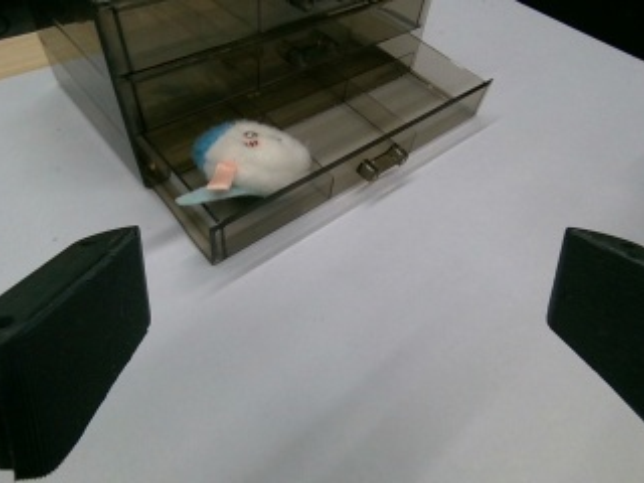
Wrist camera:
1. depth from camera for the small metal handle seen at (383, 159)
approx. 0.265 m
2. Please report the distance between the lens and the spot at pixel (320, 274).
approx. 0.227 m
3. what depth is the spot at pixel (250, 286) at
approx. 0.218 m
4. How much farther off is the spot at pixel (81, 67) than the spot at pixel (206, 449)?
approx. 0.062 m
